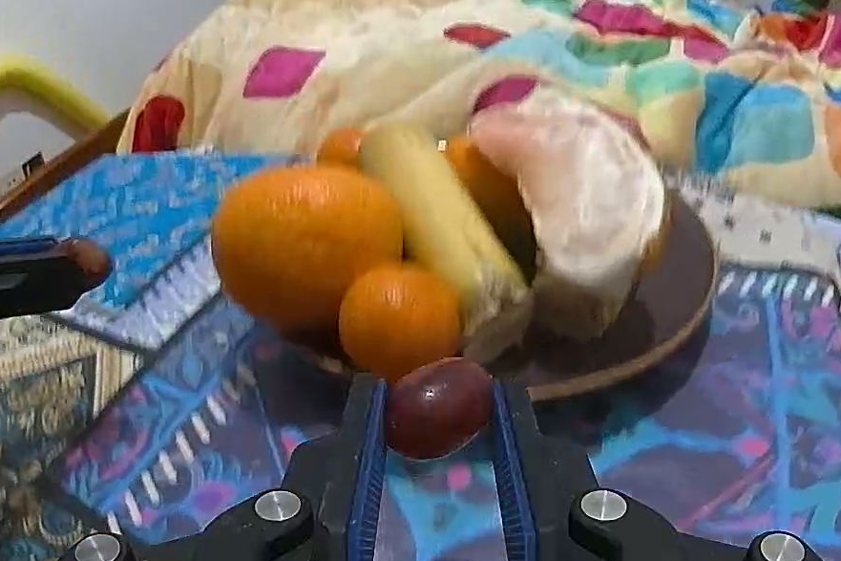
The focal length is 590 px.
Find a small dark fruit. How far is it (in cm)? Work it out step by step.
Position in the image: (440, 404)
Edge pixels: (439, 360), (439, 457)
Apparent size = 457 - 360 = 97 px
Physical size ≈ 2.0 cm
Distance from the camera = focal length × physical size / apparent size = 590 × 2.0 / 97 = 12.2 cm
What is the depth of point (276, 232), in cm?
17.5
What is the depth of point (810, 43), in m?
0.77
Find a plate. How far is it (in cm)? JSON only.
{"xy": [668, 305], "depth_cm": 20.6}
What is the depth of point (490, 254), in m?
0.19
